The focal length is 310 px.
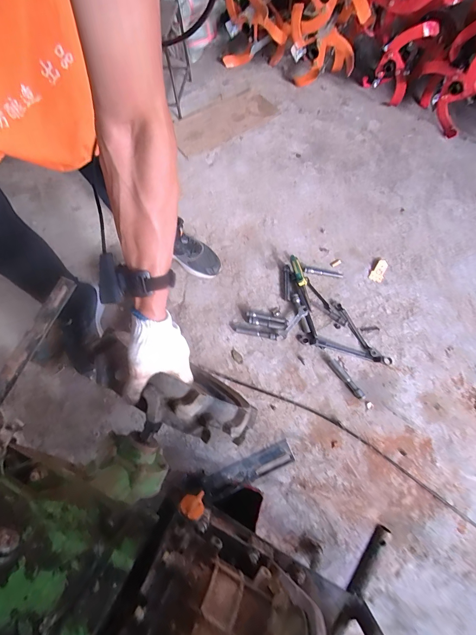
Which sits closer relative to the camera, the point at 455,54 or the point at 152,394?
the point at 152,394

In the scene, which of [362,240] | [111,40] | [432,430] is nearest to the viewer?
[111,40]

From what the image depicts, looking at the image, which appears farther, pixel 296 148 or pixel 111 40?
pixel 296 148

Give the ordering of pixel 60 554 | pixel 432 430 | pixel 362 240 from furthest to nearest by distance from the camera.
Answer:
1. pixel 362 240
2. pixel 432 430
3. pixel 60 554

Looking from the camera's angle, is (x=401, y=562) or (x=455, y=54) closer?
(x=401, y=562)

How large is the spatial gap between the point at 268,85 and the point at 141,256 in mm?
1303

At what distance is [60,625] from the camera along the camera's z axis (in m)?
0.246

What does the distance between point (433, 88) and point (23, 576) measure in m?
1.726

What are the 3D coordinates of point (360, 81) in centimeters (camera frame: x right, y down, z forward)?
(49.4, -94.8, 125.0)

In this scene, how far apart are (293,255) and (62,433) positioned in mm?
861

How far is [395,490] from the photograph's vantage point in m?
0.780

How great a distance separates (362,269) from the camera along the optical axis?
38.78 inches

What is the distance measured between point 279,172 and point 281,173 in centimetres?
1.3

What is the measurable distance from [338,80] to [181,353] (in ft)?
4.562

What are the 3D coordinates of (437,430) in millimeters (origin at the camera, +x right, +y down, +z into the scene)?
(531, 299, 825)

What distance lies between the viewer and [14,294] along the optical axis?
100.8cm

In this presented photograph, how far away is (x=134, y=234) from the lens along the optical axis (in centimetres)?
39.7

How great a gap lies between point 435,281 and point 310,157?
641mm

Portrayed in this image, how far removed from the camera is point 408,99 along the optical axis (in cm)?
124.4

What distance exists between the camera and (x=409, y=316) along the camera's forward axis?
0.926 meters

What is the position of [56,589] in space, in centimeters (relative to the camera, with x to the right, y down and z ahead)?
(-16.3, 24.4, 27.9)

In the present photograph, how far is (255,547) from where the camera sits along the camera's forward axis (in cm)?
40.9

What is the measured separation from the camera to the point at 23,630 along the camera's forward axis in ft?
0.832
